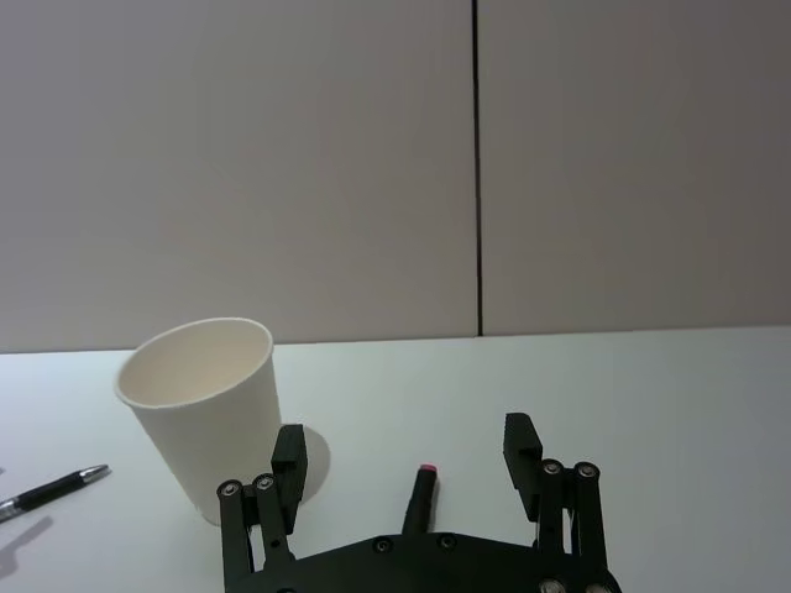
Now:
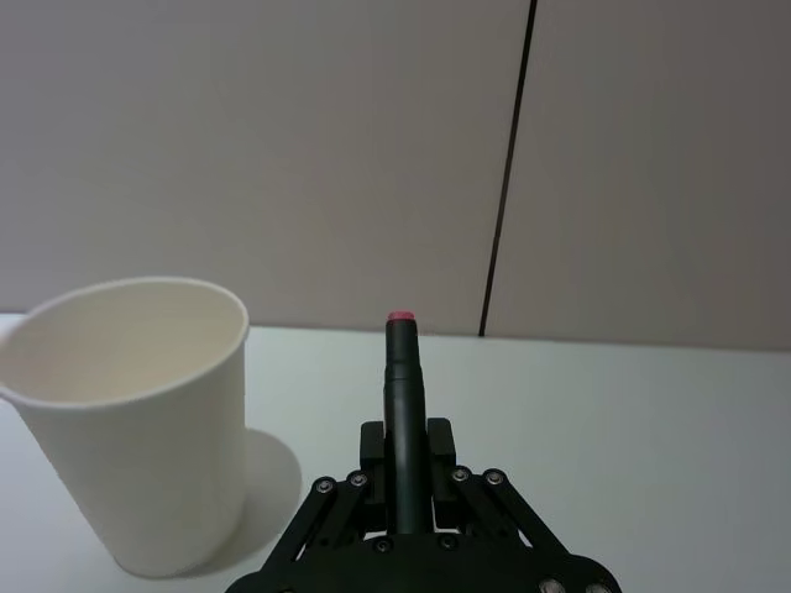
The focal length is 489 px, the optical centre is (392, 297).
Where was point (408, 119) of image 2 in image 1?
[391, 173]
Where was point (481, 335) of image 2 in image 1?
[479, 335]
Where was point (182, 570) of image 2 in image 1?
hidden
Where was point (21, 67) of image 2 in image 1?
[109, 171]
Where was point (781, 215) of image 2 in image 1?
[719, 213]
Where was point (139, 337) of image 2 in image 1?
[204, 361]
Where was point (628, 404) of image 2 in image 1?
[596, 385]
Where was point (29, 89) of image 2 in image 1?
[115, 185]
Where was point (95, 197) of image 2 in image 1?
[166, 256]
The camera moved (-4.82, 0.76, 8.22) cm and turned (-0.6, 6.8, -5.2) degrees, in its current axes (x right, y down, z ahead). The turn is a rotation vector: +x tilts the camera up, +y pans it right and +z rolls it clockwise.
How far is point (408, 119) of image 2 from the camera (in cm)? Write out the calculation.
Same point in image 1: (391, 173)
Lens distortion: small
Corrected for the turn = (391, 173) rotated by (0.6, -6.8, 5.2) degrees = (344, 165)
Shift in x = 344 - 408 = -64 px
Pixels from centre = 344 - 392 = -48 px
Depth = (focal length · move right - pixels from centre · move ahead) / shift = (489 · (-4.82) - (-48) · 8.22) / (-64) = (-2356.98 - (-394.56)) / (-64) = -1962.42 / (-64) = 30.7 cm
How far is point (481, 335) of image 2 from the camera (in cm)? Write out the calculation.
Same point in image 1: (479, 335)
Lens distortion: small
Corrected for the turn = (479, 335) rotated by (0.6, -6.8, 5.2) degrees = (417, 334)
Shift in x = 417 - 481 = -64 px
Pixels from centre = 417 - 392 = 25 px
Depth = (focal length · move right - pixels from centre · move ahead) / shift = (489 · (-4.82) - 25 · 8.22) / (-64) = (-2356.98 - 205.5) / (-64) = -2562.48 / (-64) = 40.0 cm
